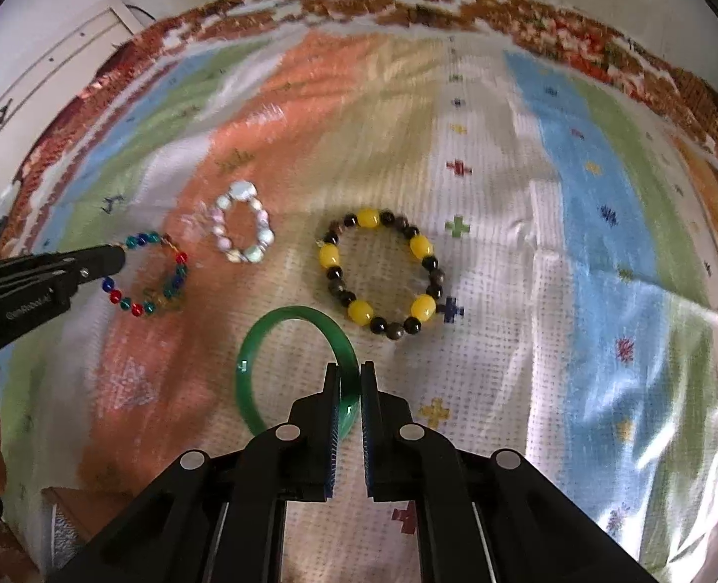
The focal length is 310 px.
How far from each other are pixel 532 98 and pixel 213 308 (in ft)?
1.294

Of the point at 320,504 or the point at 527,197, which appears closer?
the point at 320,504

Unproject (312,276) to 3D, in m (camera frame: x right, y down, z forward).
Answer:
(-0.028, -0.009, 0.184)

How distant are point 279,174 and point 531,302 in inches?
7.99

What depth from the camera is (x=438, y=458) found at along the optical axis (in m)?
0.067

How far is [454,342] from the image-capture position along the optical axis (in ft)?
0.528

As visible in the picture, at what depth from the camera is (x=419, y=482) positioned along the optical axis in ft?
0.210

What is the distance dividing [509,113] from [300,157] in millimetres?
212

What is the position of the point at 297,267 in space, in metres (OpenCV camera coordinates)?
(-0.038, -0.015, 0.188)

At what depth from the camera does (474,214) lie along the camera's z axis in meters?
0.191

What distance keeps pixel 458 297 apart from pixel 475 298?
1.1cm

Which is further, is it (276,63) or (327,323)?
(276,63)

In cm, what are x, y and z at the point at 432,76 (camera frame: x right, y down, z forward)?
(8.5, -25.0, 28.7)

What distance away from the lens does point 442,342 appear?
0.162 m

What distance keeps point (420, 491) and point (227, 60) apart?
57.1 centimetres

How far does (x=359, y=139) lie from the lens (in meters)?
0.237

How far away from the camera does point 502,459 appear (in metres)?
0.063

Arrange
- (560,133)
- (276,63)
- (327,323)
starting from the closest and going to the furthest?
(327,323) → (560,133) → (276,63)

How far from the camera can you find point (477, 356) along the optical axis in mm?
157

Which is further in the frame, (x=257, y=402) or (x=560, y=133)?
(x=560, y=133)

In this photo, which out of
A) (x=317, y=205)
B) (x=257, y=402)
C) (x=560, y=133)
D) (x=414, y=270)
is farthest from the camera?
(x=560, y=133)

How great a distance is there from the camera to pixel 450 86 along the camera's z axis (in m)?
0.274
